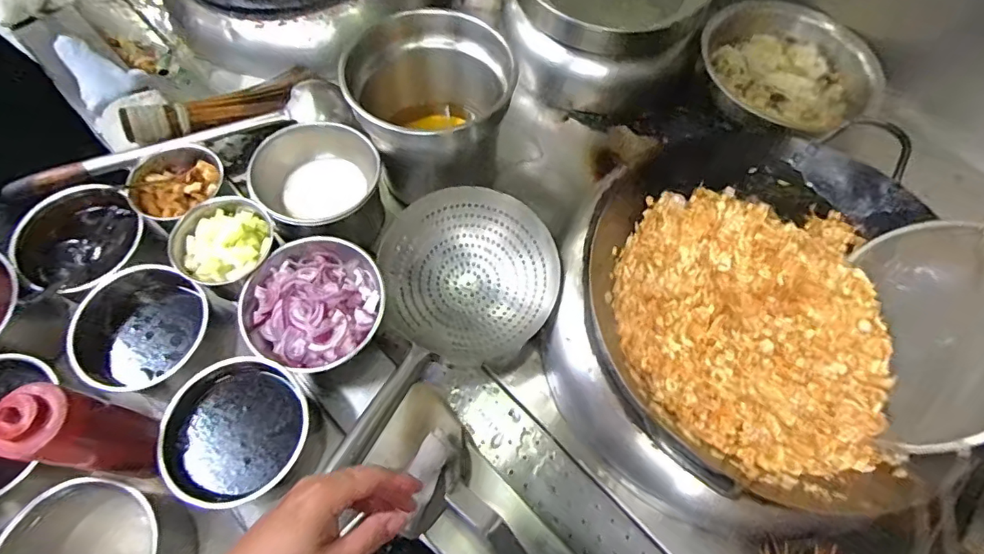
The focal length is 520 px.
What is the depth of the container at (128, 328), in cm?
65.6
